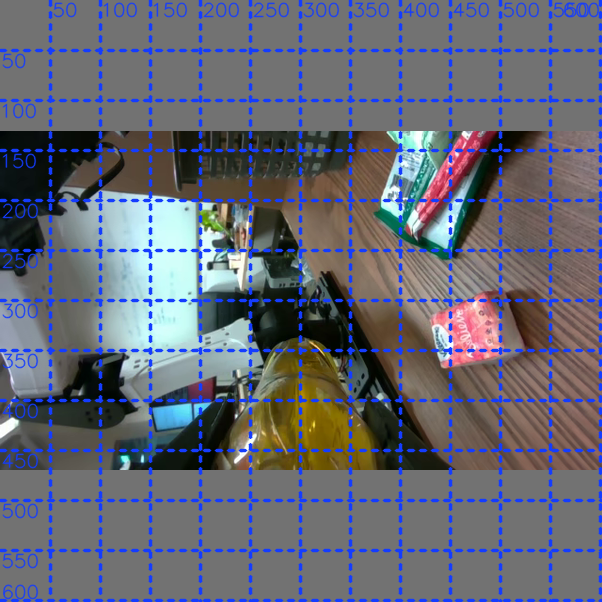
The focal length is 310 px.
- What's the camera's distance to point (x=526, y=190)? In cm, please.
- ~24.0 cm
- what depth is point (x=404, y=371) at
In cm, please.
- ~38.8 cm
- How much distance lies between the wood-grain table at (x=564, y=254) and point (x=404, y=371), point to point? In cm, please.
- ~21.8 cm
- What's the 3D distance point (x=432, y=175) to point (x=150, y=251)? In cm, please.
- ~276.6 cm
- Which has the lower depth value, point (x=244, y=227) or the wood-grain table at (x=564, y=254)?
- the wood-grain table at (x=564, y=254)
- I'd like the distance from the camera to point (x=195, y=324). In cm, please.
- ~320.2 cm
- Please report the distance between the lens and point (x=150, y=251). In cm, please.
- ~266.4 cm
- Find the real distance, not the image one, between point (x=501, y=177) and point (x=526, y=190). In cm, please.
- ~2.7 cm
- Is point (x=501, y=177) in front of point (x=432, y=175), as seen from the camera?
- yes
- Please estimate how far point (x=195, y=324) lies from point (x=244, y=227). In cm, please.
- ~153.1 cm
